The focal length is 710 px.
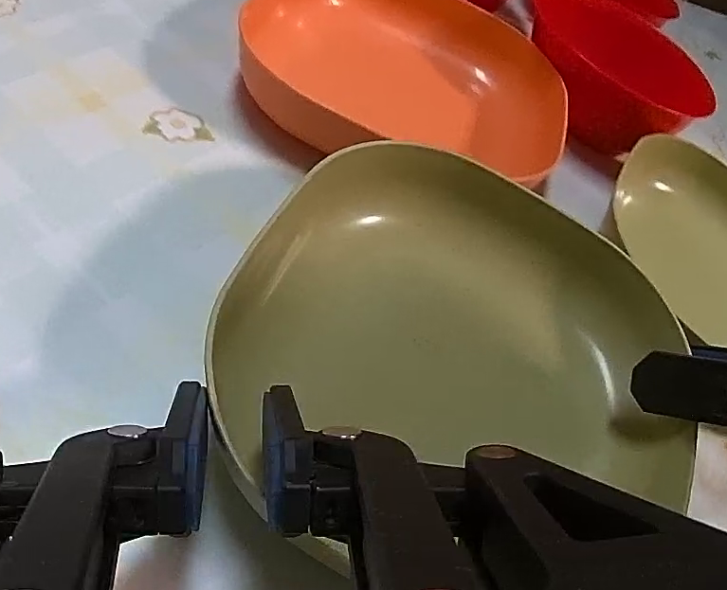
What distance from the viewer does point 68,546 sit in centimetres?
6.8

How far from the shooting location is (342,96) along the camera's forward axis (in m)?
0.311

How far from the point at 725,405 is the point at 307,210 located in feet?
0.473

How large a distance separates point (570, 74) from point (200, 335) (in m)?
0.229

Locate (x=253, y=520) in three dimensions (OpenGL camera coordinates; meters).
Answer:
(-0.027, -0.060, -0.179)

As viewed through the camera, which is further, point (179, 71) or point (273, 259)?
point (179, 71)

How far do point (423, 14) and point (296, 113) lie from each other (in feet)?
0.454

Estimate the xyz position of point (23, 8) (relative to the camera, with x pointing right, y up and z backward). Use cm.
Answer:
(-15.5, 13.3, -28.2)

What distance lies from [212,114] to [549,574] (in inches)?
9.79

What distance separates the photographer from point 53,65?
26.5 centimetres

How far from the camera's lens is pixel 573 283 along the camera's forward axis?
244 millimetres

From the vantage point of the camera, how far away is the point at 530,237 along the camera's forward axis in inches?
9.60

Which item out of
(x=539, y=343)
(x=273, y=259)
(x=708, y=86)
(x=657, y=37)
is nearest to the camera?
(x=273, y=259)

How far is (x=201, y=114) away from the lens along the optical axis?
0.909ft

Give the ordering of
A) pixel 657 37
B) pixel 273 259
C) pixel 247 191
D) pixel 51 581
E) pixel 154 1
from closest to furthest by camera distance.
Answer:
1. pixel 51 581
2. pixel 273 259
3. pixel 247 191
4. pixel 154 1
5. pixel 657 37

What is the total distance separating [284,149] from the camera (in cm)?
28.0

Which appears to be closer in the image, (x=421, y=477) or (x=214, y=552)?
(x=421, y=477)

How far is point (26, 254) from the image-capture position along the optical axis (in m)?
0.206

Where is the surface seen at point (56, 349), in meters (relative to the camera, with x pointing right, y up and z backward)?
(-0.088, -0.017, -0.191)

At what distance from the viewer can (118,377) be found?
19.4 centimetres

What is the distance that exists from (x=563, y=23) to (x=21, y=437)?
360 mm

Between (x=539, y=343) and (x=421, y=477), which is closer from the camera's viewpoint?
(x=421, y=477)
